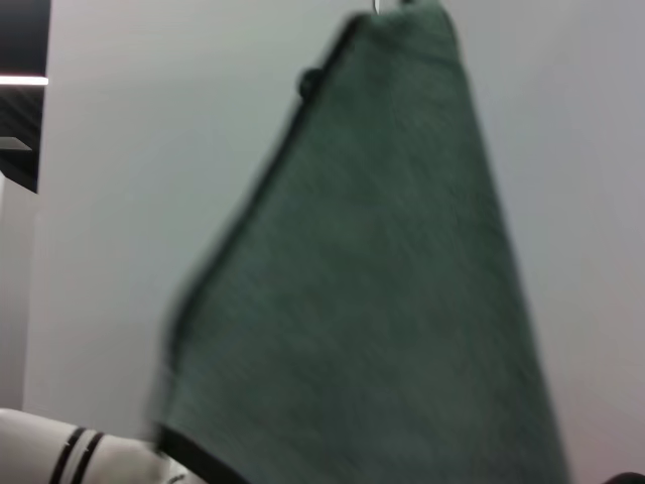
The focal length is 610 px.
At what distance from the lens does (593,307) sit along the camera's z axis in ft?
2.345

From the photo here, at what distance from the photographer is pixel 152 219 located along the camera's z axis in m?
0.733

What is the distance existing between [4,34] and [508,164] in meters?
4.712

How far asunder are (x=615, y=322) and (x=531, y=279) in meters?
0.105

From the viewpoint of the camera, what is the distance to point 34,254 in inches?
28.74

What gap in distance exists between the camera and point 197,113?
29.40 inches

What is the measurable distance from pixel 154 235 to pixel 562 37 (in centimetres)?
55.0

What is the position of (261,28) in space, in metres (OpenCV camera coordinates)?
(-0.083, -0.265, 0.756)

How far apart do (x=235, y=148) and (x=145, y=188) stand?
0.117 meters

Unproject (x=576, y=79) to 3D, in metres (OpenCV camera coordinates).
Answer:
(0.301, -0.201, 0.750)

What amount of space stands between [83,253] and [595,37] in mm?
671

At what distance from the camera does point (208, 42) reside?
75.6 centimetres

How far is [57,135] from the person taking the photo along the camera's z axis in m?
0.746

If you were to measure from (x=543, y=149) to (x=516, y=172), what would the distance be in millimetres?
44

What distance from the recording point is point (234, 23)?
75.8cm

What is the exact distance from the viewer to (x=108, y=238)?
0.730 meters

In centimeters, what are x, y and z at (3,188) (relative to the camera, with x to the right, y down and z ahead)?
(-143.7, -24.8, 272.1)

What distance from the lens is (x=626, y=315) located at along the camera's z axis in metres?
0.714
